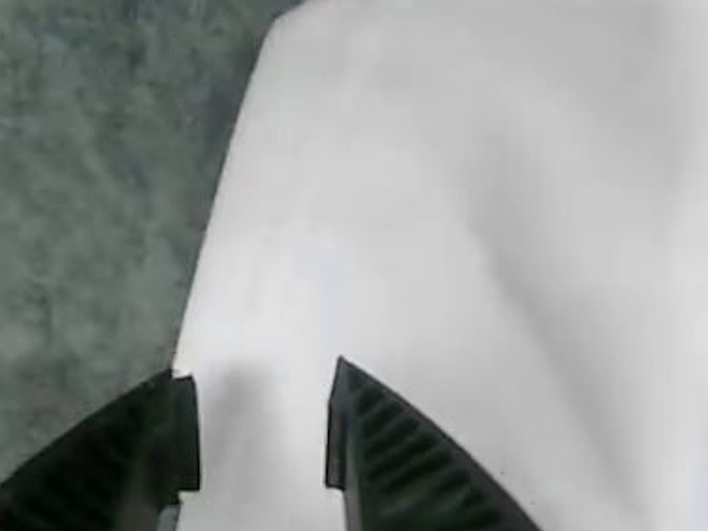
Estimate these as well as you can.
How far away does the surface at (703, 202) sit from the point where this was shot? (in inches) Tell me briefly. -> The surface at (703, 202) appears at a camera distance of 5.9in.
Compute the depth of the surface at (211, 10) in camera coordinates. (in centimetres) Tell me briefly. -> The surface at (211, 10) is at a depth of 12.7cm.
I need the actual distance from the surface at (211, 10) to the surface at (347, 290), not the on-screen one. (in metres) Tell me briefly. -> The segment joining the surface at (211, 10) and the surface at (347, 290) has a length of 0.051m.
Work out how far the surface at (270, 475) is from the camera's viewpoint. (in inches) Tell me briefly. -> In this image, the depth of the surface at (270, 475) is roughly 6.3in.
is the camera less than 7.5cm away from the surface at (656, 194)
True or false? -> false
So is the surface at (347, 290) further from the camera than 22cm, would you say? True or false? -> false
